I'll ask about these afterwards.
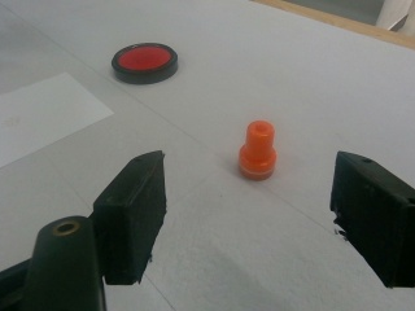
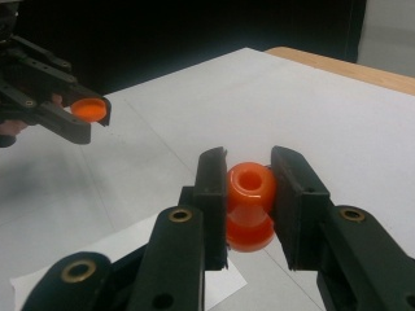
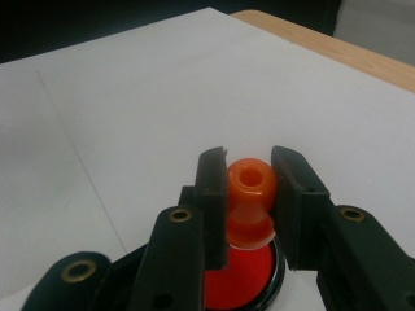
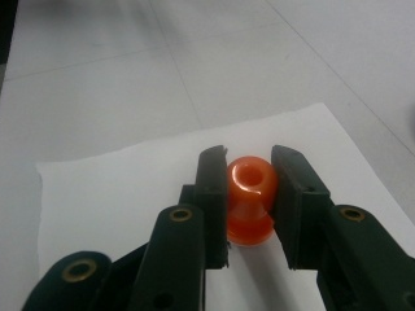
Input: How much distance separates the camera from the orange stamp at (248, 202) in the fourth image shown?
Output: 8.6 centimetres
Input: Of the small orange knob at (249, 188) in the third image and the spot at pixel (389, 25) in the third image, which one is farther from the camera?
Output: the spot at pixel (389, 25) in the third image
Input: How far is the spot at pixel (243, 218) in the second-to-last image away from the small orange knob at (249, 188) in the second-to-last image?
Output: 1.1 centimetres
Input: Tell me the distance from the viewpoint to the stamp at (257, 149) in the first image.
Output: 18.4 centimetres
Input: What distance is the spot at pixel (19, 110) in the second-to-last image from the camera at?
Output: 29.9 centimetres
